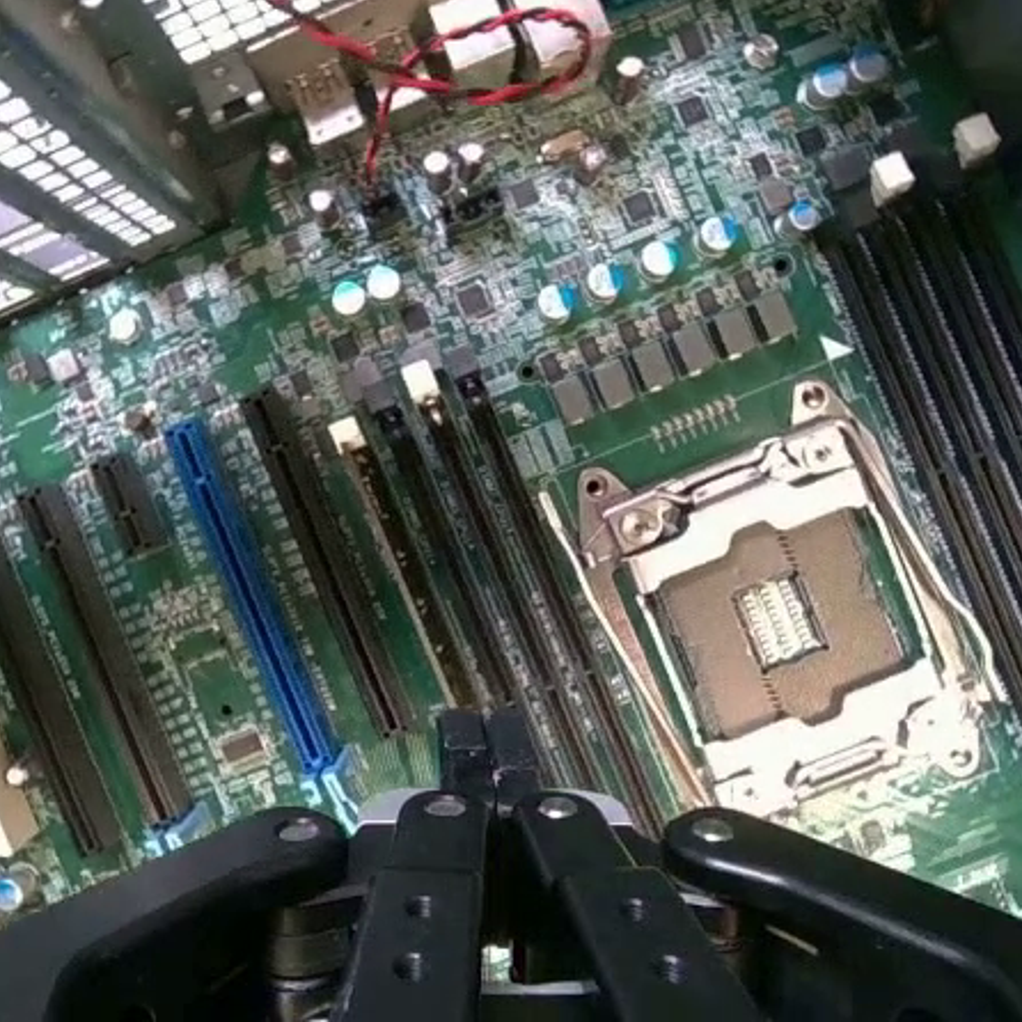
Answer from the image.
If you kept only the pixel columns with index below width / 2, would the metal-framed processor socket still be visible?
no
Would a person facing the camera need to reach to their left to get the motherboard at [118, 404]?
no
